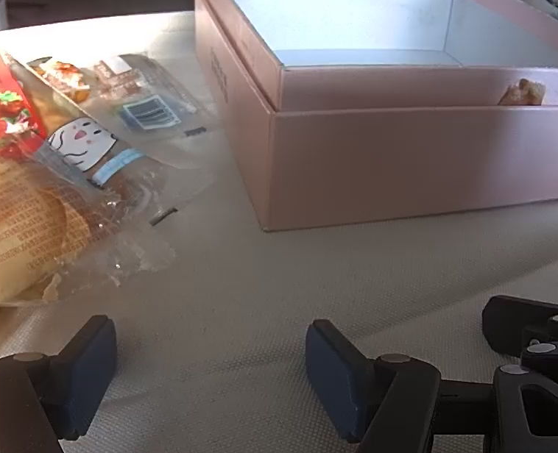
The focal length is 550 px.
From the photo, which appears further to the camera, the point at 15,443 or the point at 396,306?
the point at 396,306

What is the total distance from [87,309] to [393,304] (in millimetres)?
104

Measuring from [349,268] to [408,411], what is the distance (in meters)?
0.117

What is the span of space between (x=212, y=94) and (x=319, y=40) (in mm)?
116

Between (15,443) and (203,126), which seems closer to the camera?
(15,443)

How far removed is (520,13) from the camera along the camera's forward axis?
0.308 m

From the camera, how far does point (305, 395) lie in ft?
0.513

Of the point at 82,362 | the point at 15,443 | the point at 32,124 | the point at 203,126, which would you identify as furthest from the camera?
the point at 203,126

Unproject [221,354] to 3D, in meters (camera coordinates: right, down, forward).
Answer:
(-0.017, 0.039, 0.165)

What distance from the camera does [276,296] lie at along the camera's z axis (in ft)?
0.612

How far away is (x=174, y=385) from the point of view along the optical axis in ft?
0.503

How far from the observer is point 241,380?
158 millimetres

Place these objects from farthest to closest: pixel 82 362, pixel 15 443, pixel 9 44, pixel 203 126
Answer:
pixel 9 44
pixel 203 126
pixel 82 362
pixel 15 443

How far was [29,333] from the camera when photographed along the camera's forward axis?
0.527 ft

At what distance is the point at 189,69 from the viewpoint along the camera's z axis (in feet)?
1.105

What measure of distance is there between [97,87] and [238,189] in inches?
4.92

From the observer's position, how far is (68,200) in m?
0.163

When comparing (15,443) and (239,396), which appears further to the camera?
(239,396)

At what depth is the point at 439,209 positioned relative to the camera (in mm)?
231

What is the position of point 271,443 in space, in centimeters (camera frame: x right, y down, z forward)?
(-0.1, 5.9, 14.2)

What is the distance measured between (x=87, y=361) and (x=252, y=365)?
6.4 centimetres

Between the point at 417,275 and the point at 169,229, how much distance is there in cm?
9.6

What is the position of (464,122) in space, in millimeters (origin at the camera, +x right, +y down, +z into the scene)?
(74, -40, 206)
